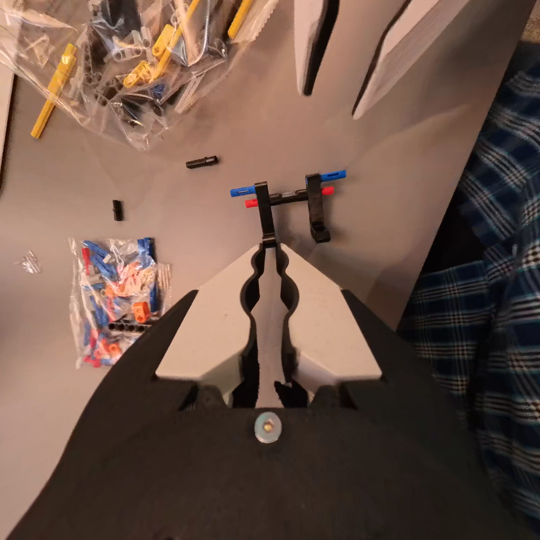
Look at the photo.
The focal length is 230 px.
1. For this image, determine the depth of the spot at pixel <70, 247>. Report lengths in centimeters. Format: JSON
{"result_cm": 19.3}
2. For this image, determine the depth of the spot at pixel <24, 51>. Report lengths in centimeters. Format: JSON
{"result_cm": 18.7}
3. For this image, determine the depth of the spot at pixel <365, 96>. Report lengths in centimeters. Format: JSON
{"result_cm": 9.0}
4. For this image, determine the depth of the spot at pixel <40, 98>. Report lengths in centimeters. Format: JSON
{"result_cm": 18.8}
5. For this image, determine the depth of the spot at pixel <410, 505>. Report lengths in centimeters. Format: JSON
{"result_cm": 3.9}
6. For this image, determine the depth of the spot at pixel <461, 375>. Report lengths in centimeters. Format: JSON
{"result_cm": 13.7}
